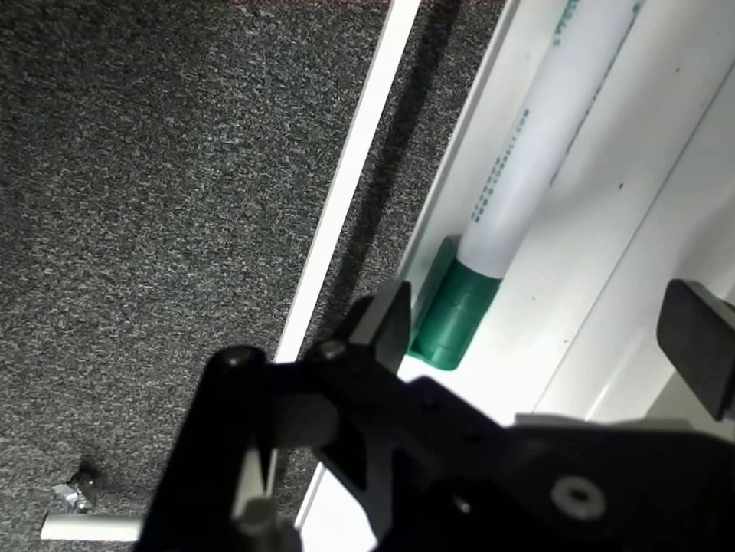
> From the viewpoint of this shot, is the green cap at (458,310) under 40 cm away? (Y/N)
Y
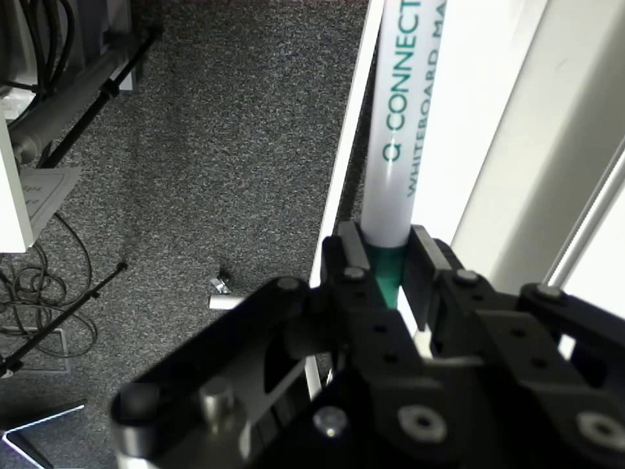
> From the viewpoint of this shot, is the spot at (446,210) under 71 cm away? (Y/N)
Y
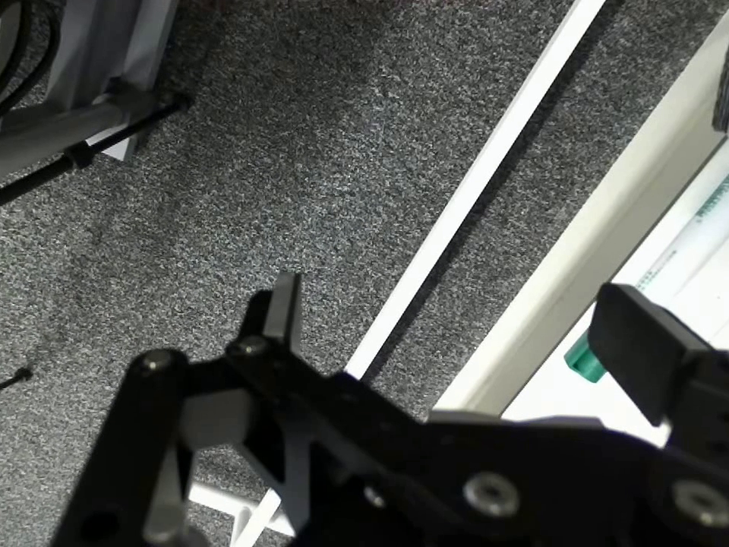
> From the viewpoint of this shot, is the spot at (28,479) under 60 cm away? (Y/N)
N
